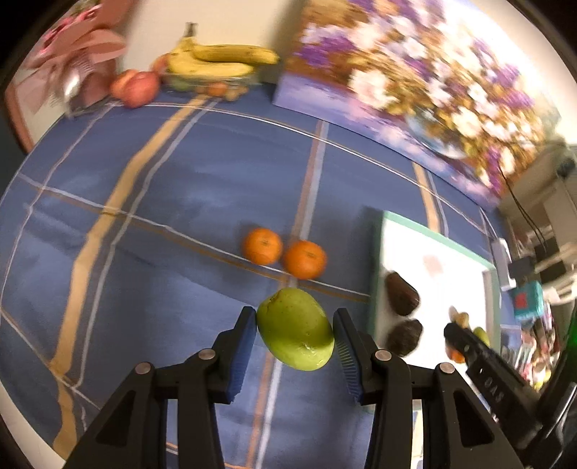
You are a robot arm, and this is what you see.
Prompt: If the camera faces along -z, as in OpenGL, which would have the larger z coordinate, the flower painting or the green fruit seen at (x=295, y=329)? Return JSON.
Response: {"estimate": "the green fruit"}

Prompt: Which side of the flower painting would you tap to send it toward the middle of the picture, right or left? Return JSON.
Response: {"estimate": "right"}

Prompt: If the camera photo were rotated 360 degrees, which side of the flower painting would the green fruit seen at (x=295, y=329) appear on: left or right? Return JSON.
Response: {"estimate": "left"}

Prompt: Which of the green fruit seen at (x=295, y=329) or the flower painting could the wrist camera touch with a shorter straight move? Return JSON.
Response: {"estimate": "the green fruit"}

